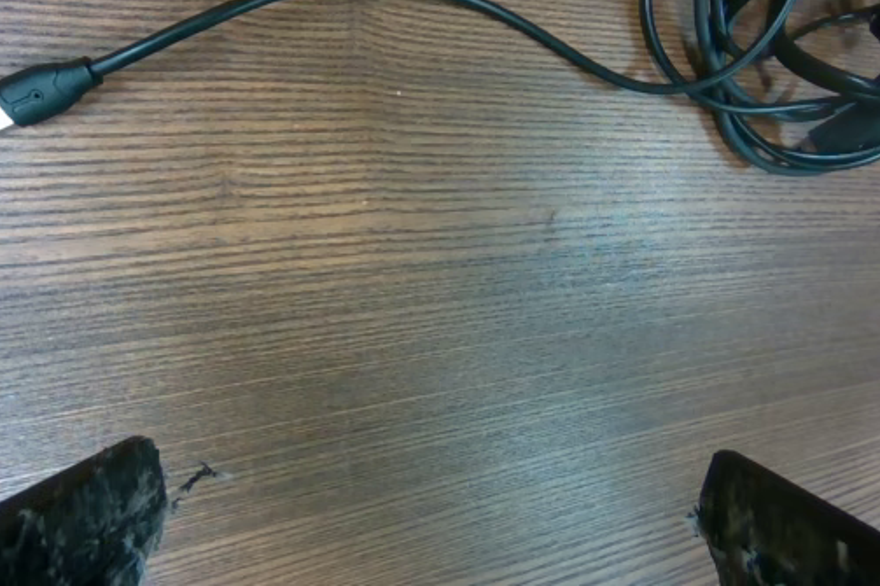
Input: If we only count the gripper's forward direction, how far is the plug at (32, 95) from the fingertips? Measure in centimetres. A rough figure will do.
Output: approximately 6 centimeters
Input: left/right + up/down from the tool axis to the plug at (32, 95)
Measure in centimetres. A rough figure will do.
Output: left by 9 centimeters, up by 5 centimeters
